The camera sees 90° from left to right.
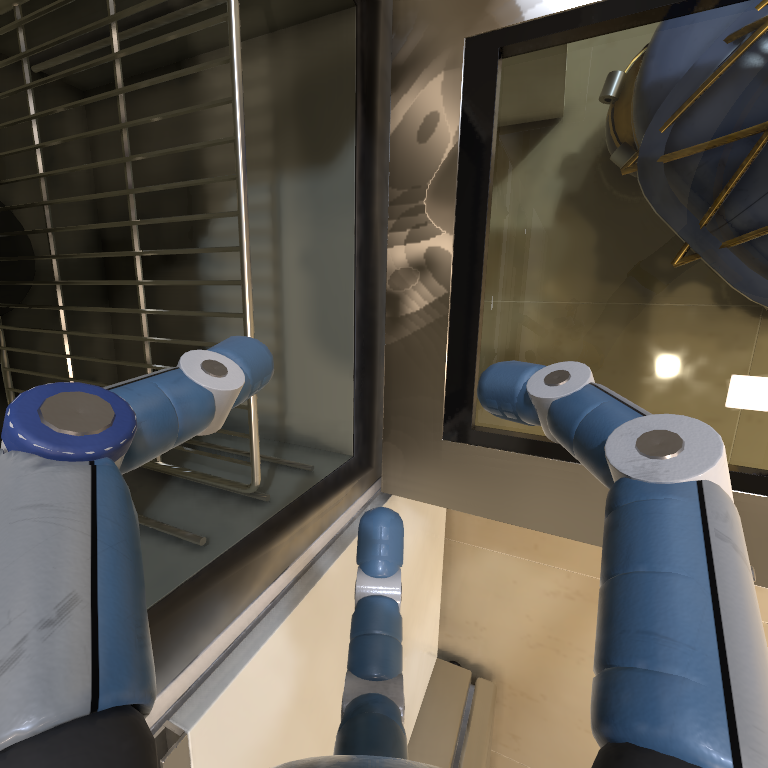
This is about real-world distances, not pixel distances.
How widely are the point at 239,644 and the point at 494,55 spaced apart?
56.5 cm

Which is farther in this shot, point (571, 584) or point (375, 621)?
point (571, 584)

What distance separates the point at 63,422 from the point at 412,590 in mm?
708

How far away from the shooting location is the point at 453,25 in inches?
15.03

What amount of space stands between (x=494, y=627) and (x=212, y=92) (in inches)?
46.44

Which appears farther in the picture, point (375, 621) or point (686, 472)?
point (375, 621)

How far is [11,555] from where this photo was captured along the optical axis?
0.048 meters

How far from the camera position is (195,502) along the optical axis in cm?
34.0

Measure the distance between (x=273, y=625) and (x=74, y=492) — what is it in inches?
12.23

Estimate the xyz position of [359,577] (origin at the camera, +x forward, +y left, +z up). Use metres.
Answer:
(0.138, 0.009, -0.070)

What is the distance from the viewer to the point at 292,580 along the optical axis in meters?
0.354

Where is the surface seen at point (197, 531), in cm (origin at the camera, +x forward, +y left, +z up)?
(29.8, 14.5, -11.5)

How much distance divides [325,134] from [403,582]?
0.621 metres

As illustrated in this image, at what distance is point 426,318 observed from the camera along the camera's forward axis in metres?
0.447

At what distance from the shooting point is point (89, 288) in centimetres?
55.0

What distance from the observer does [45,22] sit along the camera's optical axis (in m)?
0.391

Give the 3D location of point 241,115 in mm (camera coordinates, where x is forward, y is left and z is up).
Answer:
(270, 101, 190)

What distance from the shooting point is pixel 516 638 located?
0.943m

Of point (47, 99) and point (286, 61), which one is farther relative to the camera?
point (47, 99)

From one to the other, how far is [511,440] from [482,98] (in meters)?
0.354

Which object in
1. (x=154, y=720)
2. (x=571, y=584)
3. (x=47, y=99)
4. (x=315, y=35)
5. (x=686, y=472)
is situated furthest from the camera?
(x=571, y=584)

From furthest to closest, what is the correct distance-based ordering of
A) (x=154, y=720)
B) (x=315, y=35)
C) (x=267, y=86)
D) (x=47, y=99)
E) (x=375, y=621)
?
(x=47, y=99)
(x=267, y=86)
(x=315, y=35)
(x=154, y=720)
(x=375, y=621)

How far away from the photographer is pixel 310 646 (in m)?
0.355
